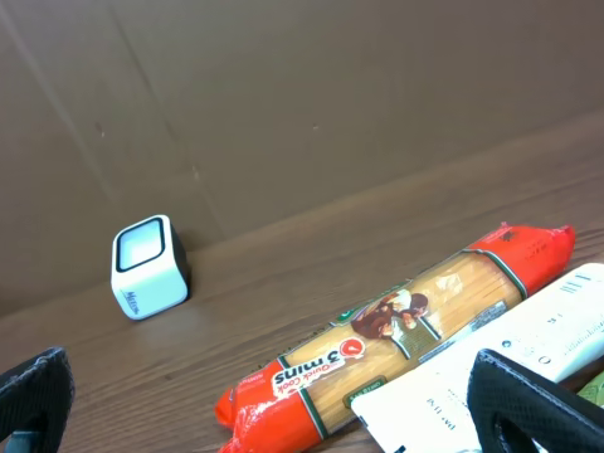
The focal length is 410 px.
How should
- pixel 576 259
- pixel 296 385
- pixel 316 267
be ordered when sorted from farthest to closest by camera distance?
1. pixel 316 267
2. pixel 576 259
3. pixel 296 385

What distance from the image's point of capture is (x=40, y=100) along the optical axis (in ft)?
1.837

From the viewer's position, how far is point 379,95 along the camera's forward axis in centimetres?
57.4

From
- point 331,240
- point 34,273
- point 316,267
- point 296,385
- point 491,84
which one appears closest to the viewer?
point 296,385

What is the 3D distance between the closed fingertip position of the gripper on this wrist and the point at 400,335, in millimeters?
232

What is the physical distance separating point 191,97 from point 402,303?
1.358ft

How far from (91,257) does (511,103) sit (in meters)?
0.693

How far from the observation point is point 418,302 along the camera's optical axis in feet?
1.059

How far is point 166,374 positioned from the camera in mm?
409

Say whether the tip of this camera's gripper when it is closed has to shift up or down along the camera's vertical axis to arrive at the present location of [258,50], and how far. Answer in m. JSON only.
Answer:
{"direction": "up", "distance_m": 0.270}

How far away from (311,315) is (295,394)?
134 millimetres

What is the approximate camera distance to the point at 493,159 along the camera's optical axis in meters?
0.569

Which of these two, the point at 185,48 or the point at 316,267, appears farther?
the point at 185,48

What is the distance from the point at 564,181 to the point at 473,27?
0.757 ft

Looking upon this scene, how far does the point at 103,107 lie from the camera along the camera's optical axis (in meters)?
0.568

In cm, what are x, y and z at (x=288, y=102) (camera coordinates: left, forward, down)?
(2.0, 57.4, -17.4)

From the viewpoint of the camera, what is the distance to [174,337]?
46.2 cm

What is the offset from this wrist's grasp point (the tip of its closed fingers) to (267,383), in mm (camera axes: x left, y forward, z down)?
(18, 200, 79)

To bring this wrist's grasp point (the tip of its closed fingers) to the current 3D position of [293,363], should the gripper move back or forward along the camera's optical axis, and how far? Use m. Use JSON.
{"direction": "forward", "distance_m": 0.212}

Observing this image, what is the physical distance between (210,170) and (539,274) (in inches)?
17.62

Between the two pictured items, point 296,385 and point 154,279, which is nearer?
point 296,385

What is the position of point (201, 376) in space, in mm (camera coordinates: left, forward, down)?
(97, 388, 146)

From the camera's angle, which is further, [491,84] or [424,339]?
[491,84]

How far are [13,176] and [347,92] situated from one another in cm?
53.3

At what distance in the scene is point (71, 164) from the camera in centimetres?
60.2

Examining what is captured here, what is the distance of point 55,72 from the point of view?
0.545m

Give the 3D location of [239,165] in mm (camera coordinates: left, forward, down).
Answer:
(95, 611, -92)
